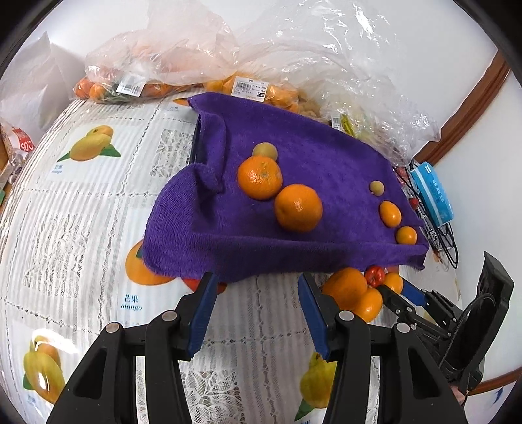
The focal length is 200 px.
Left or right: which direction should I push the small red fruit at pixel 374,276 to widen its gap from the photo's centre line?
right
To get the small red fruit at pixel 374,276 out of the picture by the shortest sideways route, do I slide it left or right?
right
